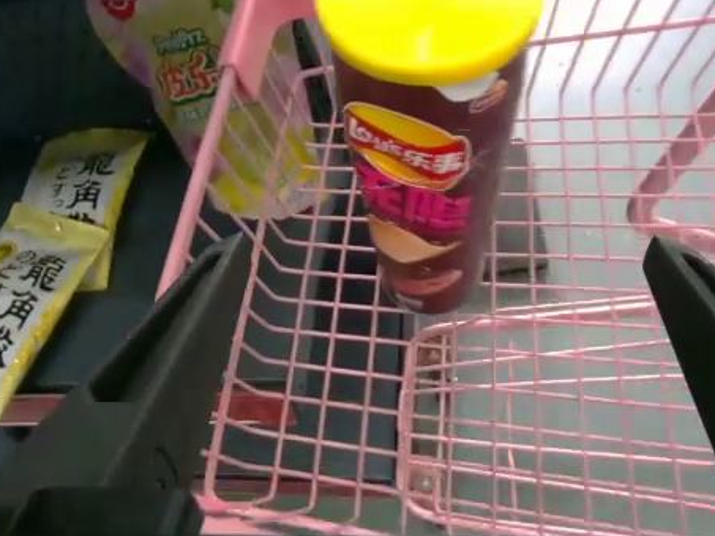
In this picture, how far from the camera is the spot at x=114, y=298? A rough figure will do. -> 53 centimetres
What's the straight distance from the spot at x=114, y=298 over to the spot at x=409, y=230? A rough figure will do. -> 39 centimetres
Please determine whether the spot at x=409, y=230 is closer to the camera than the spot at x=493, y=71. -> nope
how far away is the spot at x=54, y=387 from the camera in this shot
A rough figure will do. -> 51 centimetres
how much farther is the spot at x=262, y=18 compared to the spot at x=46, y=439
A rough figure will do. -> 25 centimetres
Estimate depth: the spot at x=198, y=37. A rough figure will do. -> 41 centimetres
